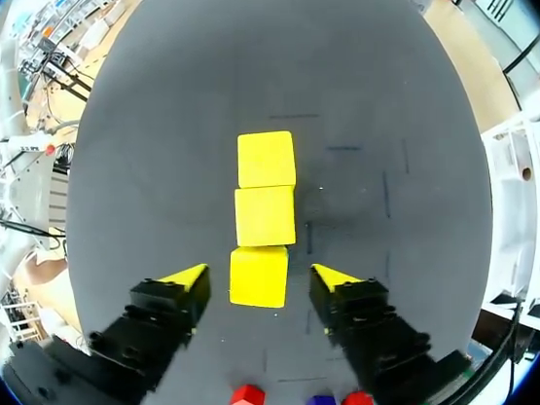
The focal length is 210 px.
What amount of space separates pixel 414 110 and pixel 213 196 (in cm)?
25.5

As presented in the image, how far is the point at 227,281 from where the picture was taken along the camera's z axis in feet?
0.624

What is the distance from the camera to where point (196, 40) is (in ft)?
0.725

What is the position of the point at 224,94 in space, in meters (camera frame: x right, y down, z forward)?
(-0.052, -0.122, 0.207)

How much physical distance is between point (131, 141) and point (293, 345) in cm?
30.7

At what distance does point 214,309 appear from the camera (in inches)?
7.43

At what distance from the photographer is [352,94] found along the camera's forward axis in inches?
7.69

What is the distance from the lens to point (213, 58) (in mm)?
214

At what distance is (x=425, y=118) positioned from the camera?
185 millimetres

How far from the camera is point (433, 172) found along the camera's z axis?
18.0 centimetres

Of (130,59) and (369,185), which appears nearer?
(369,185)

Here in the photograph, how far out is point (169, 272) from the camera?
0.196 meters

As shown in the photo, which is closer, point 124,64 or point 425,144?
point 425,144

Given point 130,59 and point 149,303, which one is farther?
point 130,59

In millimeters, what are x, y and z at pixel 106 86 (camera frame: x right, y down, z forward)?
(-290, -203, 233)

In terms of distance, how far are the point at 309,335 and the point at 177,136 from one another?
0.259 meters

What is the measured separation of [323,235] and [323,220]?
1.4 centimetres

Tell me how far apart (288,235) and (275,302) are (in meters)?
0.037

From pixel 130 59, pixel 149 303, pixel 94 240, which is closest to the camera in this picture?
pixel 149 303

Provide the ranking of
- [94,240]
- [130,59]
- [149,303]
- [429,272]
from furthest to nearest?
1. [130,59]
2. [94,240]
3. [429,272]
4. [149,303]

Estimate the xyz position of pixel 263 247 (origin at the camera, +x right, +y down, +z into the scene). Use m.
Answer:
(-0.004, 0.024, 0.107)

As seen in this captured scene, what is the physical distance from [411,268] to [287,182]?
0.178m

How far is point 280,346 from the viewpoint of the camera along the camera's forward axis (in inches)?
7.07
